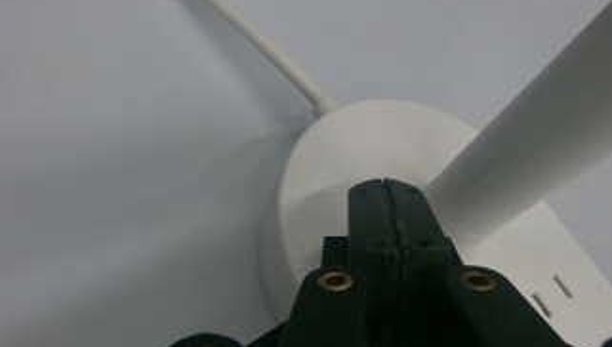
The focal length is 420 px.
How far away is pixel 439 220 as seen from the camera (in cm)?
9.6

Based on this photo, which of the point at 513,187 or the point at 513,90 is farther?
the point at 513,90

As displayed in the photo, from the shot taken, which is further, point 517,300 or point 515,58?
point 515,58

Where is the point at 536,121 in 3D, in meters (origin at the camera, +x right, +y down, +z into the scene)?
(0.047, -0.011, 0.080)

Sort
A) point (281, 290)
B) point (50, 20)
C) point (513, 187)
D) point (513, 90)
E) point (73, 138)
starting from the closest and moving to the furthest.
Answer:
point (513, 187)
point (281, 290)
point (73, 138)
point (50, 20)
point (513, 90)

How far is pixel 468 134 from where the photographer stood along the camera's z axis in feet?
0.491

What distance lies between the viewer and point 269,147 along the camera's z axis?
0.161m

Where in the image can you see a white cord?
[246, 31]

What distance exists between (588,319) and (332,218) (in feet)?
0.292

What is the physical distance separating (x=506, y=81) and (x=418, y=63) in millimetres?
59

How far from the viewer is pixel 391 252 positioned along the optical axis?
74mm

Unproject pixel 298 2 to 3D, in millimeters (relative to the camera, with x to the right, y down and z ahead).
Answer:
(-3, -86, 213)

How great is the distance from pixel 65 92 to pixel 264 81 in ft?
0.234

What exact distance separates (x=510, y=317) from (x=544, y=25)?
0.966ft

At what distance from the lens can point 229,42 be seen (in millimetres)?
185

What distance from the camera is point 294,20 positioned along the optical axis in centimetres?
20.5

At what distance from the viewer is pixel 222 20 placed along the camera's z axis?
19.1 centimetres

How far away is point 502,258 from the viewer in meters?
0.125
